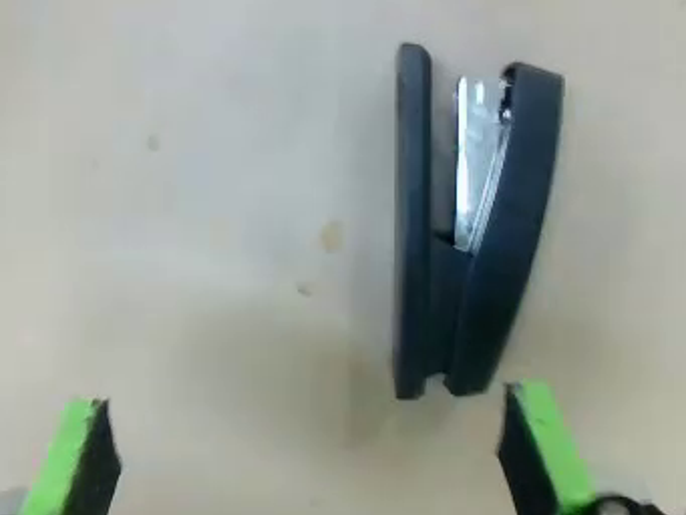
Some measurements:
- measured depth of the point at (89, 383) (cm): 28.7
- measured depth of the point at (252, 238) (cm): 27.3
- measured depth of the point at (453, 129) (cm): 24.5
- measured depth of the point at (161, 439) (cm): 28.8
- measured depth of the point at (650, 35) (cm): 25.1
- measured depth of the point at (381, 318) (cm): 27.4
